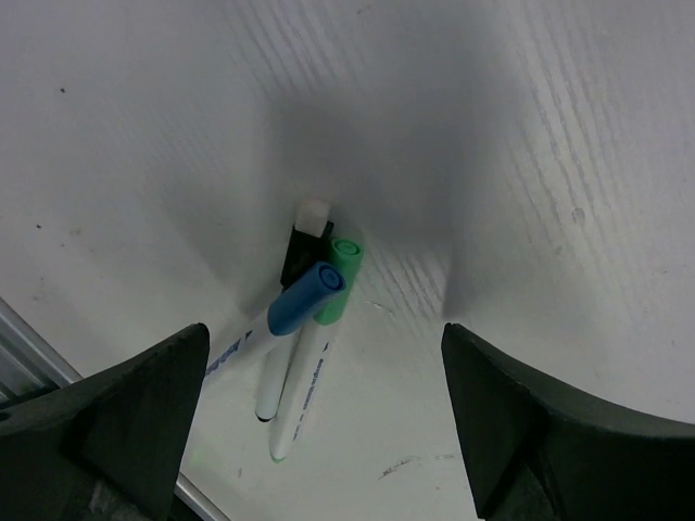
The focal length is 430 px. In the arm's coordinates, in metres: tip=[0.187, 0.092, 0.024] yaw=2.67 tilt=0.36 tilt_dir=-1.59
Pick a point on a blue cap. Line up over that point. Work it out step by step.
Blue cap: at (306, 296)
Where the gripper would land: (333, 324)
Error right in the picture ≈ -0.006 m
Error up in the picture ≈ 0.021 m
Picture right, in the arm's axes = (cos(yaw), sin(yaw)) = (cos(2.67), sin(2.67)) = (-0.891, 0.454)
Picture up, in the arm's axes = (-sin(yaw), cos(yaw)) = (-0.454, -0.891)
Move = error right × picture right + error up × picture up = -0.006 × (-0.891, 0.454) + 0.021 × (-0.454, -0.891) = (-0.004, -0.021) m
New position = tip + move = (0.187, 0.092) + (-0.004, -0.021) = (0.183, 0.071) m
Length of the move = √((-0.004)² + (-0.021)²) = 0.021 m
Lined up before moving (within 0.02 m)? 0.021 ≥ 0.02, so no
